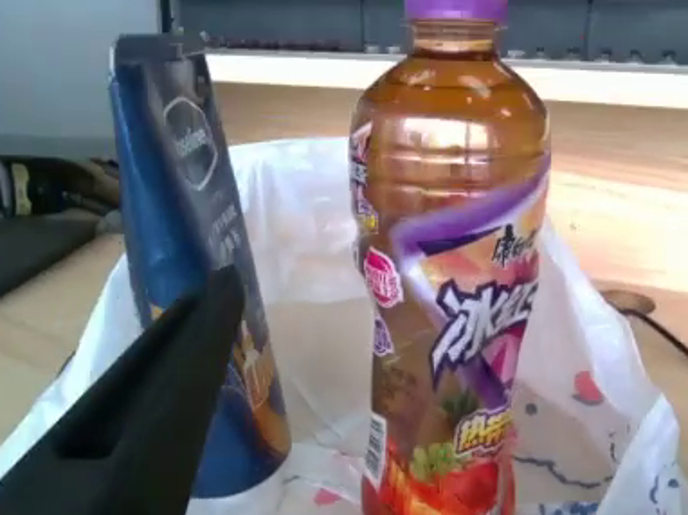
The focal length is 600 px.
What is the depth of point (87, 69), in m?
0.445
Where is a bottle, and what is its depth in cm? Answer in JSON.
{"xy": [449, 123], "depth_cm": 16.3}
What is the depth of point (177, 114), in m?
0.188
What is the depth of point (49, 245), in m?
0.538
